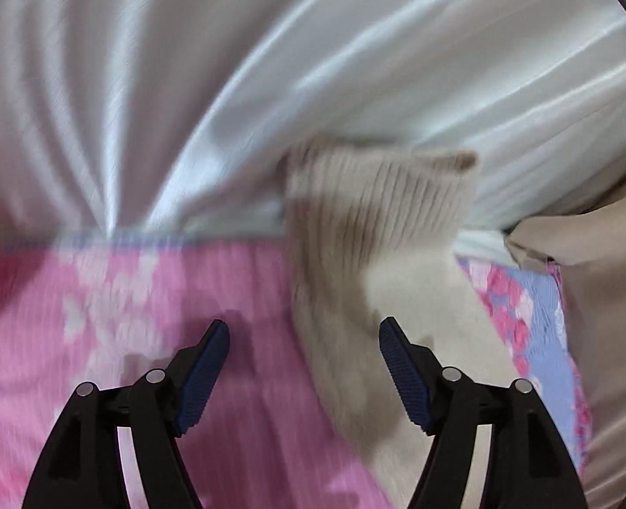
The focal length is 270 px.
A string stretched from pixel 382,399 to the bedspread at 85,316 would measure fourteen centimetres.
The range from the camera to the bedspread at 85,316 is eight centimetres.
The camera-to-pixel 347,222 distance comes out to eleven centimetres.
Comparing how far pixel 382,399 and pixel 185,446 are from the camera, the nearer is pixel 185,446.
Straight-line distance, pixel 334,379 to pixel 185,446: seven centimetres.
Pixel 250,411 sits nine centimetres from the camera.
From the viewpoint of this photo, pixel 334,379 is ten centimetres away.
